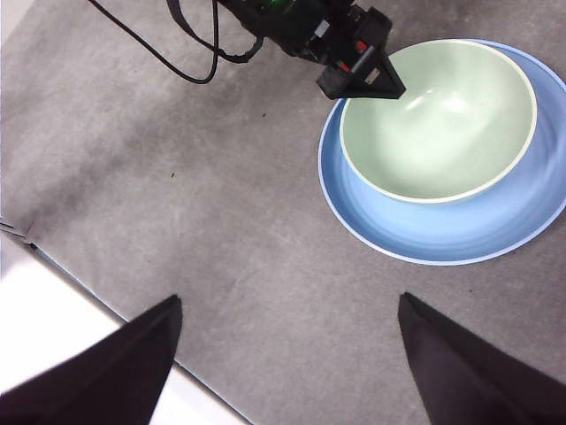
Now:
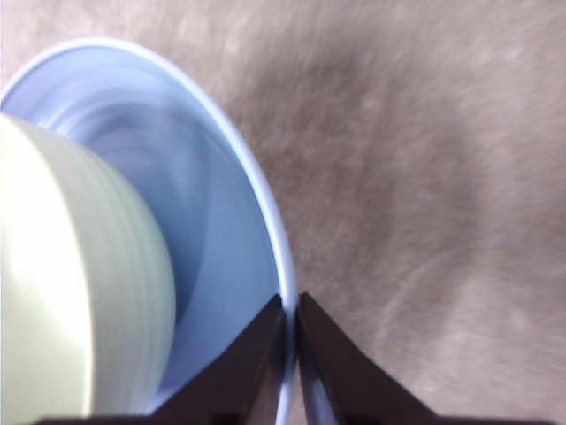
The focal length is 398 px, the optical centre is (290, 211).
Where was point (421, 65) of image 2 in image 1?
[423, 17]
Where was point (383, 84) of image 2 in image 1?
[401, 23]
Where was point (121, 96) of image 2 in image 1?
out of view
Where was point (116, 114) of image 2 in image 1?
out of view
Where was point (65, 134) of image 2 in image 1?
out of view
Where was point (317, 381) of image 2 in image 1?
on the gripper
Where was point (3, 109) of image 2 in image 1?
out of view
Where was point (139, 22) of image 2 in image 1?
out of view
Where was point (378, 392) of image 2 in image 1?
on the gripper
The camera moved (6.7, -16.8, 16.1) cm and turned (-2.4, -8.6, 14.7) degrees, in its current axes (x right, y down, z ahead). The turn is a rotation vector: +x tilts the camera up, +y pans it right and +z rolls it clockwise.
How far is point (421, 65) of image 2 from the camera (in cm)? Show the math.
In image 1: (423, 17)
Lens distortion: small
Without the rotation = (423, 17) rotated by (2.4, 8.6, -14.7) degrees = (435, -53)
Disparity in y = -53 - 65 = -118 px
Pixels from centre = -53 - 211 = -264 px
Depth = (focal length * move down - pixels from centre * move ahead) / disparity = (398 * (-16.8) - (-264) * 16.1) / (-118) = (-6686.4 - (-4250.4)) / (-118) = -2436 / (-118) = 20.6 cm
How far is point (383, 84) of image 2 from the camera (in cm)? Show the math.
In image 1: (401, 23)
Lens distortion: small
Without the rotation = (401, 23) rotated by (2.4, 8.6, -14.7) degrees = (413, -39)
Disparity in y = -39 - 84 = -123 px
Pixels from centre = -39 - 211 = -250 px
Depth = (focal length * move down - pixels from centre * move ahead) / disparity = (398 * (-16.8) - (-250) * 16.1) / (-123) = (-6686.4 - (-4025)) / (-123) = -2661.4 / (-123) = 21.6 cm
